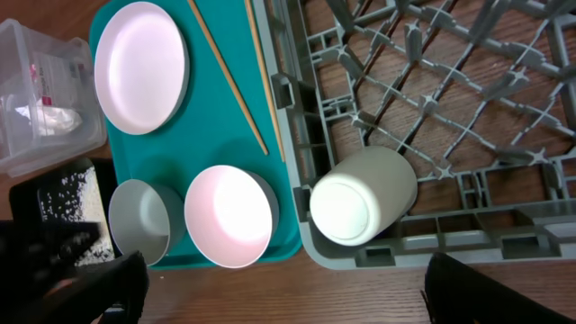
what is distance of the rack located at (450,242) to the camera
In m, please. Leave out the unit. 0.215
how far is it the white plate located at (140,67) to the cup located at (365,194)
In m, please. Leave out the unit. 0.393
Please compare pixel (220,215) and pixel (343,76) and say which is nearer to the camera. pixel (343,76)
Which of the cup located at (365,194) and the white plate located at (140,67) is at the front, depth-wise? cup
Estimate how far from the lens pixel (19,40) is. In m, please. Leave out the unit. 0.391
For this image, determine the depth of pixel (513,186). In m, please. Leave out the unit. 0.257
